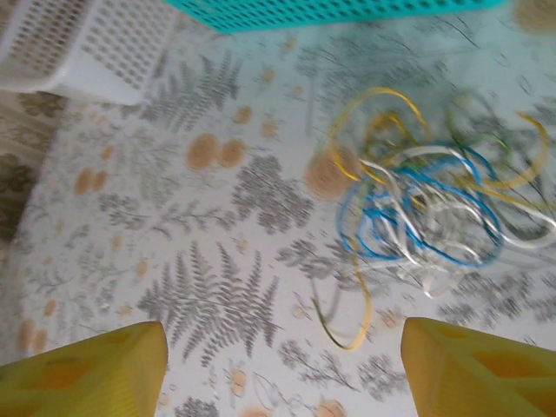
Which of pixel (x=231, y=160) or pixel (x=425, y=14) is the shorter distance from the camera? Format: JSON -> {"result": "pixel (x=425, y=14)"}
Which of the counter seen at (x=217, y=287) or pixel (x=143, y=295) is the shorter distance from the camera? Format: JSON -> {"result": "counter seen at (x=217, y=287)"}
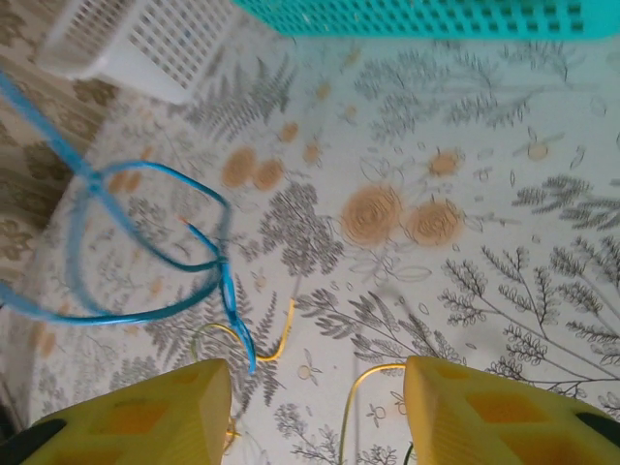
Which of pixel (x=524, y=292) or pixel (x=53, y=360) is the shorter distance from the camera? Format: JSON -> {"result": "pixel (x=524, y=292)"}
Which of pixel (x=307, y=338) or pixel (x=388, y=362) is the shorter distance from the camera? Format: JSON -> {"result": "pixel (x=388, y=362)"}
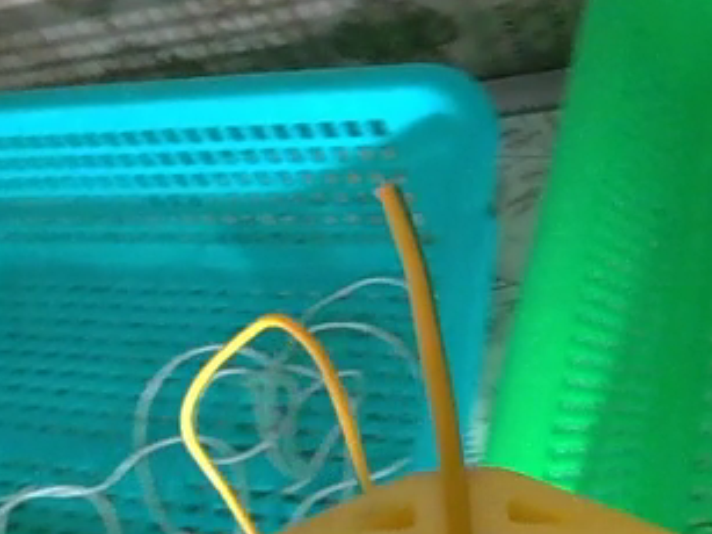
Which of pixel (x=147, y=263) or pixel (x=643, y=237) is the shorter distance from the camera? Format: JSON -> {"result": "pixel (x=643, y=237)"}
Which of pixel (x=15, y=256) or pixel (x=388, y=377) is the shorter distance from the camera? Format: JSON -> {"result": "pixel (x=388, y=377)"}
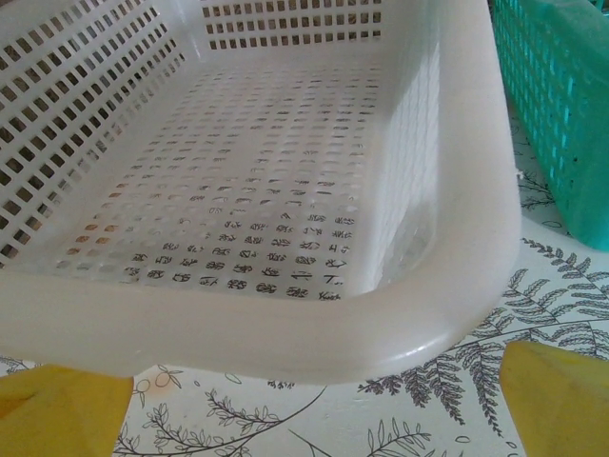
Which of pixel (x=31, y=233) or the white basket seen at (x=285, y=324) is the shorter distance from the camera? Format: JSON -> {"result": "white basket seen at (x=285, y=324)"}
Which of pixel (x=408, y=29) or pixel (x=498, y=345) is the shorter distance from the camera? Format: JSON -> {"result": "pixel (x=498, y=345)"}
